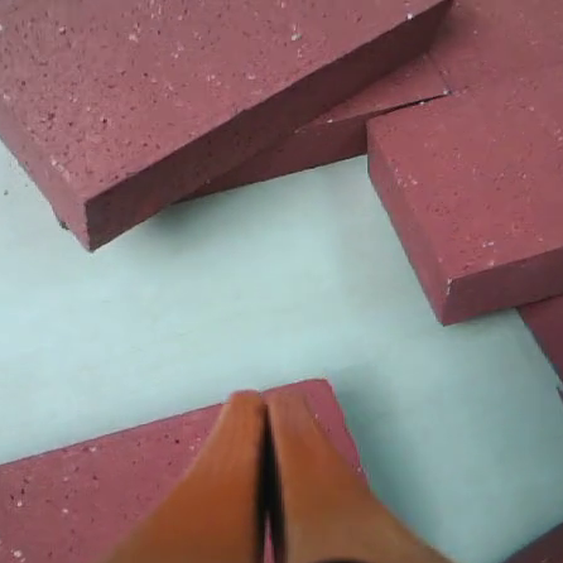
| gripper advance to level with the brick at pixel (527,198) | 8.0 inches |
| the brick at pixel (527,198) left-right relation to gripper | Right |
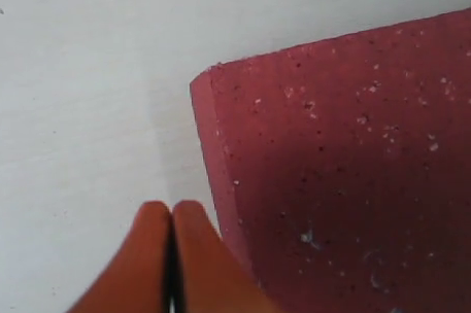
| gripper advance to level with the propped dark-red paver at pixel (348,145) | 2.4 inches |
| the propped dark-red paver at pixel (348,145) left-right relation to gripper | Right |
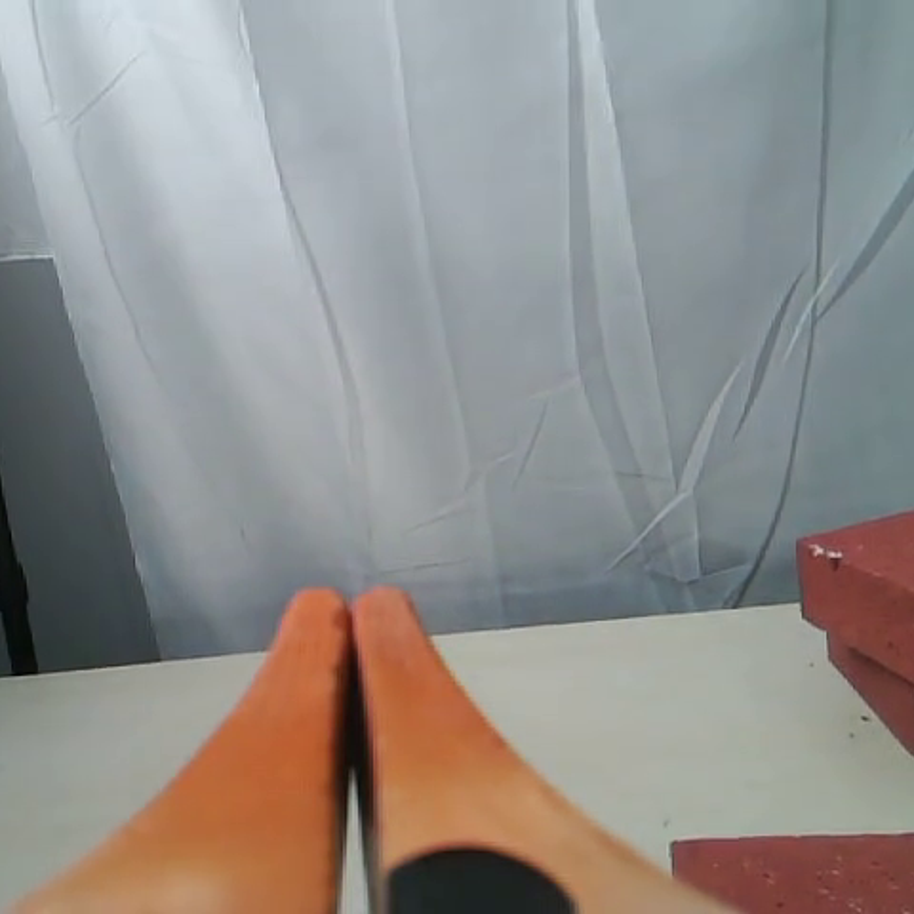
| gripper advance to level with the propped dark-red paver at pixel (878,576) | 12.3 inches |
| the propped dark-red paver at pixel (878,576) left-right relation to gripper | Right |
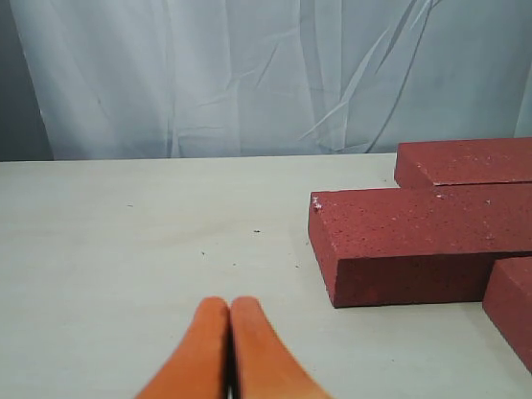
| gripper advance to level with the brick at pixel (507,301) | 8.4 inches |
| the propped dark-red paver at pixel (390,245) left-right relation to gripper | Right |
